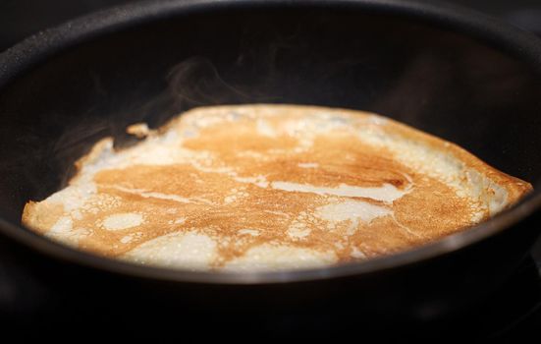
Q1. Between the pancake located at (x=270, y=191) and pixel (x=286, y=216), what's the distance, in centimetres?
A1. 2.5 cm

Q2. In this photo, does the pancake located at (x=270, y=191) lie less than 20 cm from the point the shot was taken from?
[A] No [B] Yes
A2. [A] No

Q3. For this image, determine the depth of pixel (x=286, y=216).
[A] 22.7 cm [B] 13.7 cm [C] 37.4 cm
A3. [C] 37.4 cm

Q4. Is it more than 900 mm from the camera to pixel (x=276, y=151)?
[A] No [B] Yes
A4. [A] No

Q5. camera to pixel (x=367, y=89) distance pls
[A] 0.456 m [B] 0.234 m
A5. [A] 0.456 m

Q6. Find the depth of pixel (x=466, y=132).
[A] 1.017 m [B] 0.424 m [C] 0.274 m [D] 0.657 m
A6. [B] 0.424 m

